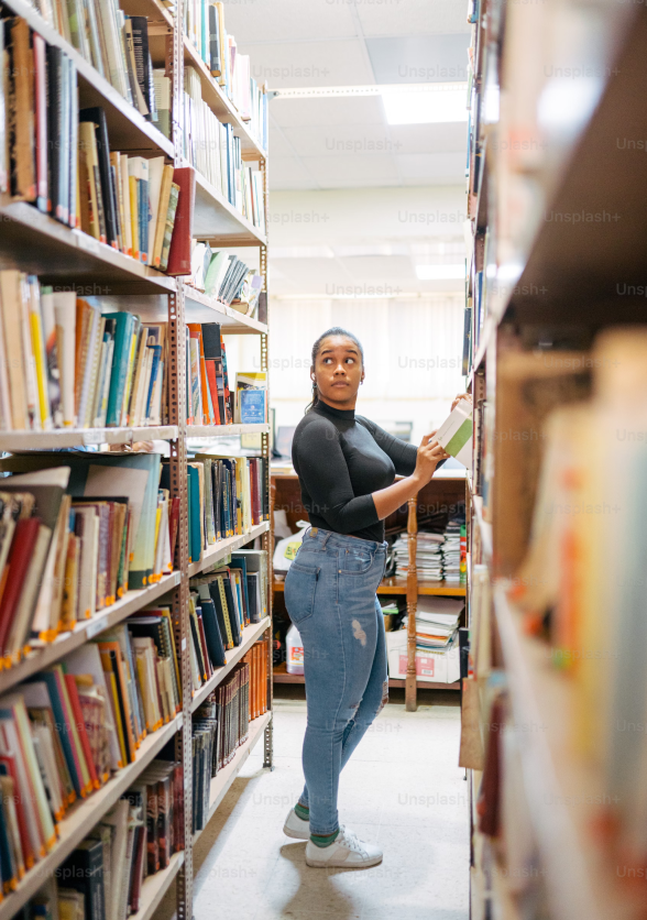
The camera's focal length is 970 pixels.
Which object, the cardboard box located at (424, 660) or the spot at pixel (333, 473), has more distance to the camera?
cardboard box located at (424, 660)
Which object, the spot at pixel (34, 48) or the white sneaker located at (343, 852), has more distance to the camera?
white sneaker located at (343, 852)
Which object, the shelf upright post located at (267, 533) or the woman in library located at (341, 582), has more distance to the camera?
shelf upright post
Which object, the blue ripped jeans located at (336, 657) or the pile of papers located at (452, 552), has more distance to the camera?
pile of papers
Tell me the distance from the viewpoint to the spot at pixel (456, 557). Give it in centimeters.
434.7
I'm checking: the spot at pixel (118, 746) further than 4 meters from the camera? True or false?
false
